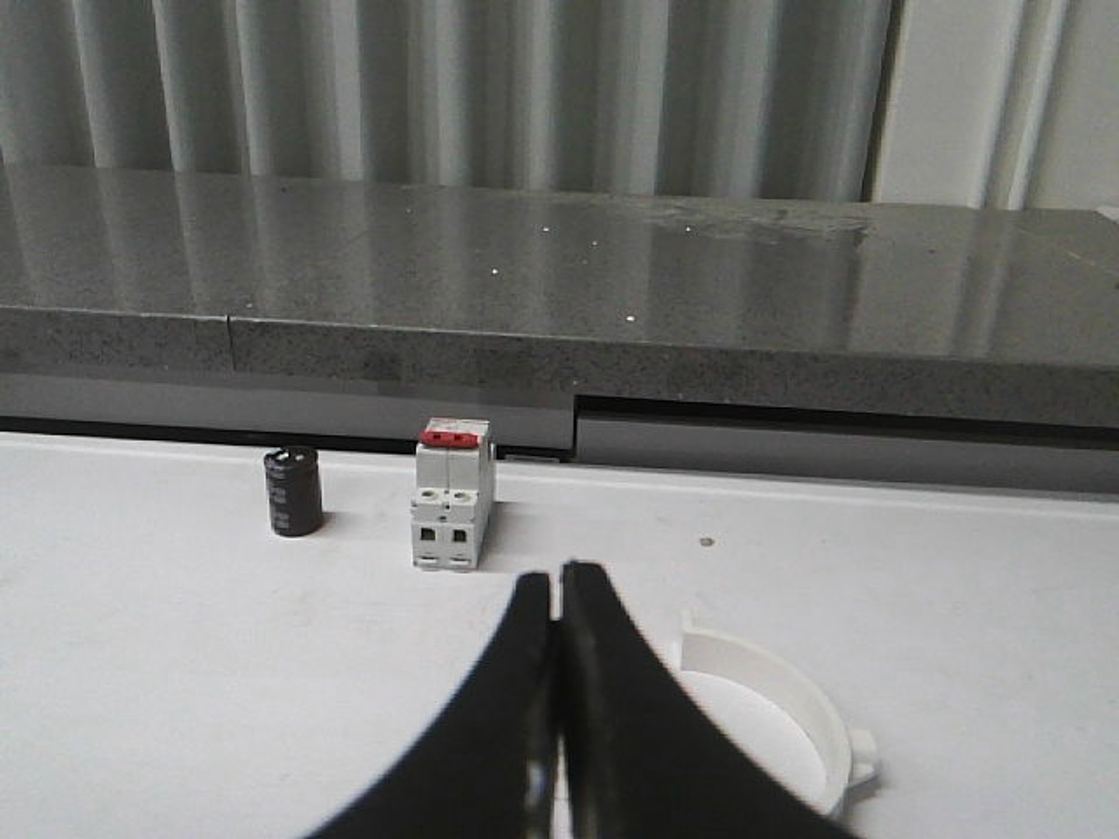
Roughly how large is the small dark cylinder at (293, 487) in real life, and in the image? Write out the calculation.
Actual span ≈ 5.1 cm
Opposite edges: (289, 448), (299, 535)
Span in pixels = √((299 - 289)² + (535 - 448)²) = 88 px
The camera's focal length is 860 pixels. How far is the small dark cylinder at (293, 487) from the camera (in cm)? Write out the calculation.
Depth = focal length × actual span / span in pixels = 860 × 5.1 / 88 = 49.8 cm
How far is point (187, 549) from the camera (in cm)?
49.1
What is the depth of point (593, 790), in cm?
7.6
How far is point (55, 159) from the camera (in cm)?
112.1
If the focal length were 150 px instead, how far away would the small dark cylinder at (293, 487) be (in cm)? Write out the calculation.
Depth = focal length × actual span / span in pixels = 150 × 5.1 / 88 = 8.7 cm
